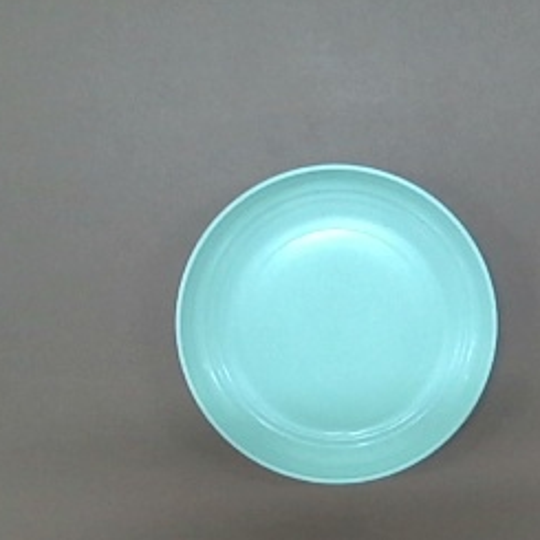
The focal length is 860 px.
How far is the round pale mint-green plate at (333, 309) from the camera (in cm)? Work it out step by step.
Physical size: about 19.6 cm
Edge pixels: (177, 324), (497, 324)
Size in pixels = 497 - 177 = 320 px
Depth = focal length * physical size / size in pixels = 860 * 19.6 / 320 = 52.7 cm
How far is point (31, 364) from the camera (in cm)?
55.5
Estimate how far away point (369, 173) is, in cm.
50.7
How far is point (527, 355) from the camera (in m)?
0.55
